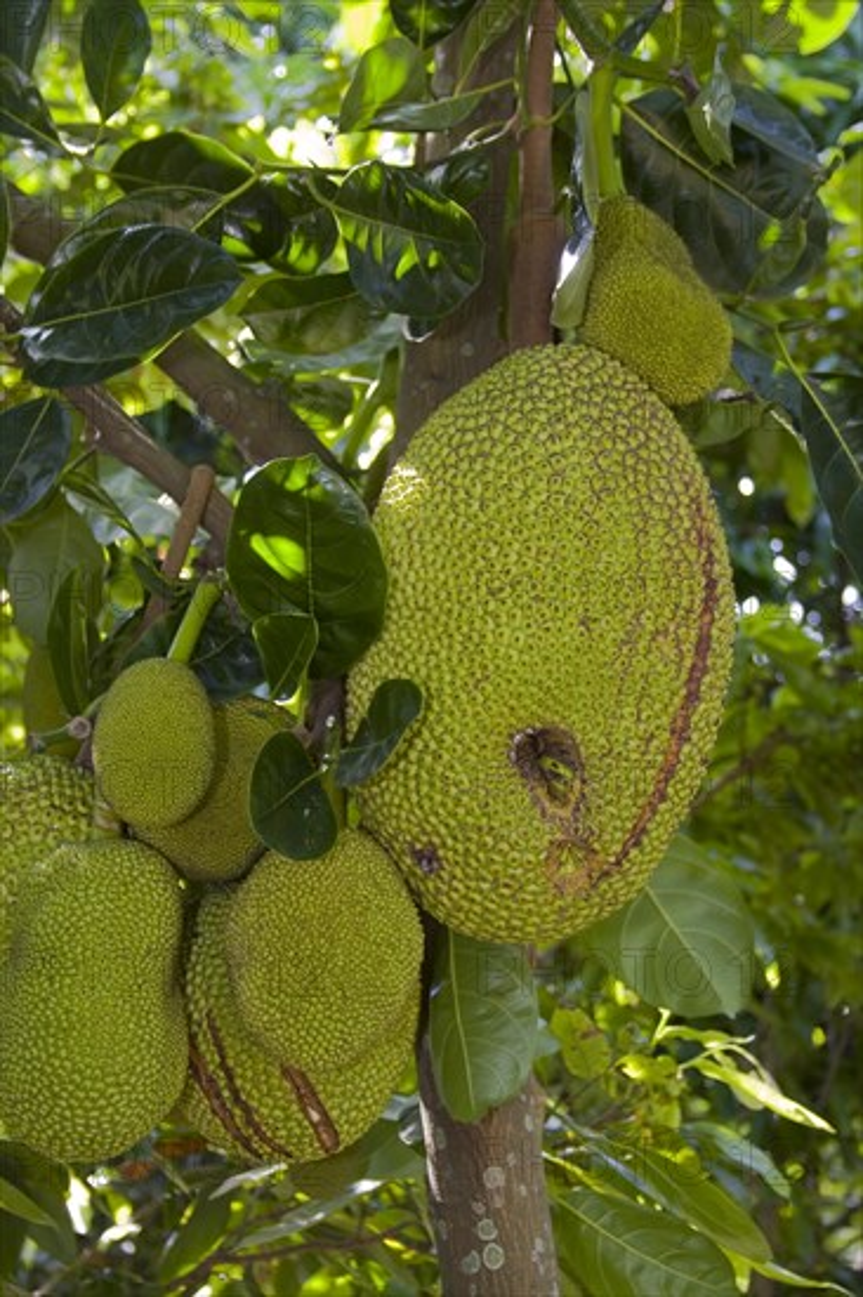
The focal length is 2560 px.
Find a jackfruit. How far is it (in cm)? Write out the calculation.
Pixel: (548, 644)
Edges: (519, 937), (571, 347)
Size in the image = √((571 − 519)² + (937 − 347)²) = 592 px
Actual size ≈ 38.0 cm
Depth = focal length × actual size / size in the image = 2560 × 38.0 / 592 = 164.3 cm
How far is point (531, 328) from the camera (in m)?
1.797
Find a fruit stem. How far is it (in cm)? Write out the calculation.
Pixel: (194, 619)
Edges: (175, 661), (215, 576)
Size in the image = √((215 − 175)² + (661 − 576)²) = 94 px
Actual size ≈ 6.5 cm
Depth = focal length × actual size / size in the image = 2560 × 6.5 / 94 = 177.0 cm
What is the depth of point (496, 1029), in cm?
176.3
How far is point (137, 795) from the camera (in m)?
1.666
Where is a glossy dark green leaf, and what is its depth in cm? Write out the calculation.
Pixel: (121, 303)
Edges: (22, 354), (220, 248)
Size in the image = √((220 − 22)² + (354 − 248)²) = 225 px
Actual size ≈ 15.5 cm
Depth = focal length × actual size / size in the image = 2560 × 15.5 / 225 = 176.4 cm
